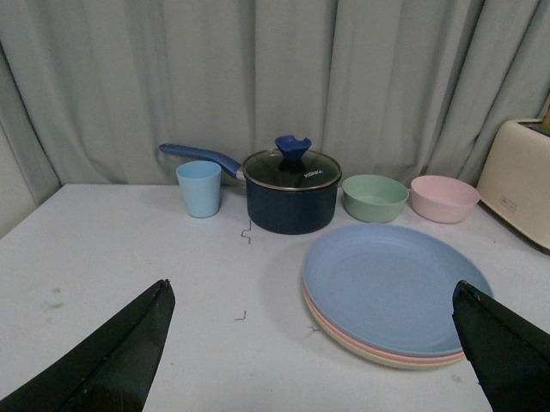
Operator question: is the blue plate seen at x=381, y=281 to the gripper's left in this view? no
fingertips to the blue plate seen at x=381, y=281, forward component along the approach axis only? To be level with the blue plate seen at x=381, y=281, the gripper must still advance 275 millimetres.
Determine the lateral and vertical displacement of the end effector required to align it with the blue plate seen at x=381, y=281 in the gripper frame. To line the gripper up with the blue plate seen at x=381, y=281 in its own frame, it should move 135 millimetres to the right and 243 millimetres down.
